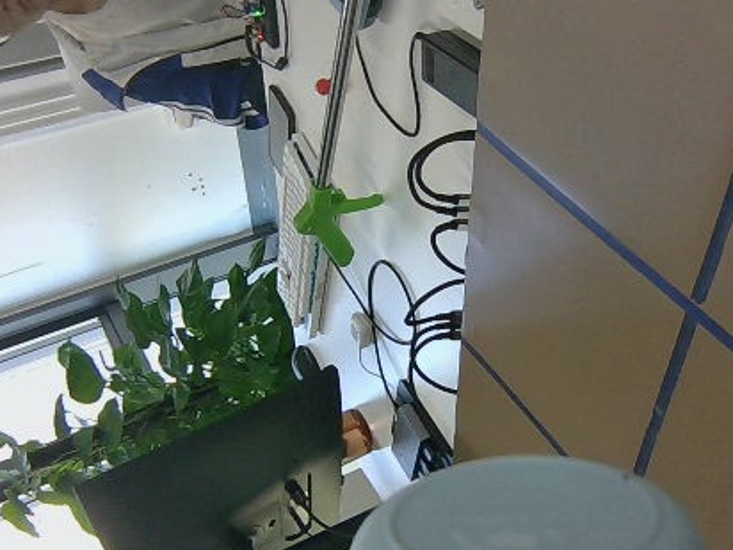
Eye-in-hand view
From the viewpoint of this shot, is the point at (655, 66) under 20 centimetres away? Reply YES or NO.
NO
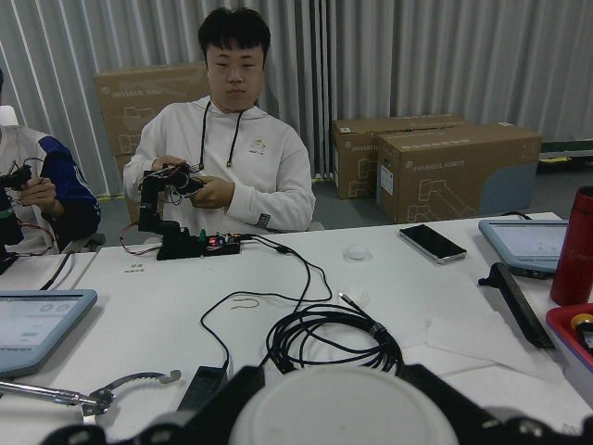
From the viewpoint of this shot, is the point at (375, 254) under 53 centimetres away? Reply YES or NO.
NO
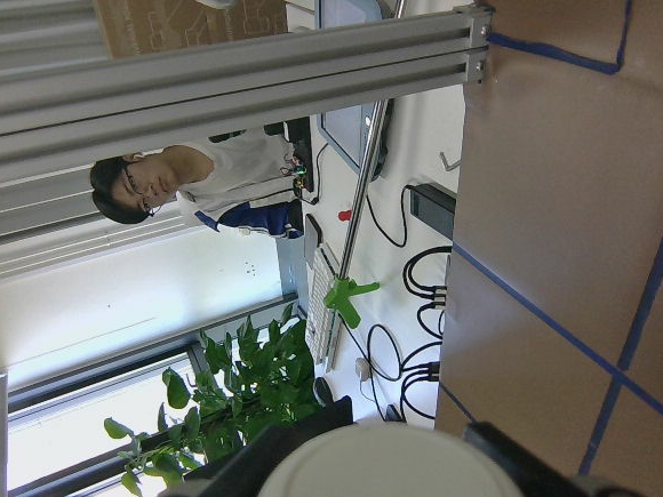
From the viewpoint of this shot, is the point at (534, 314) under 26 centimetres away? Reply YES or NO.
NO
